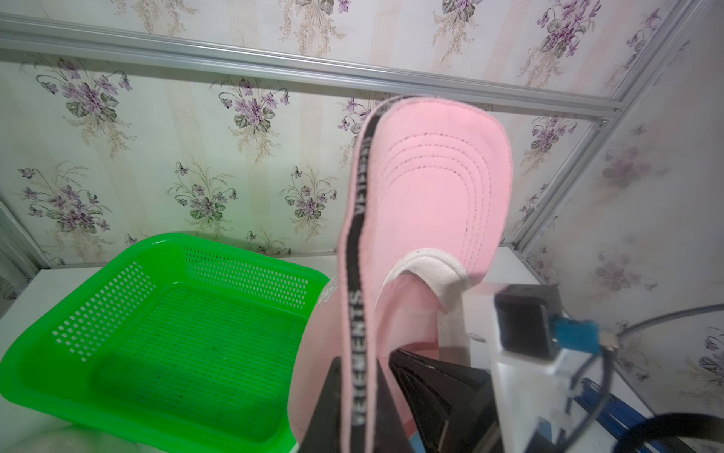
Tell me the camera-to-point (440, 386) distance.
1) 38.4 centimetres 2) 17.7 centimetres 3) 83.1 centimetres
2)
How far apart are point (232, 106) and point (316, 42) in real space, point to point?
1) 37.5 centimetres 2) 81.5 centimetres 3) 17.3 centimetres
3)
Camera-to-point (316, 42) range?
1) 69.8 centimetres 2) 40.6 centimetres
2)
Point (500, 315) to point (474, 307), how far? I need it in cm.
1.4 centimetres
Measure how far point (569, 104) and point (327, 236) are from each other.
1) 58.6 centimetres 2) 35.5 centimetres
1)
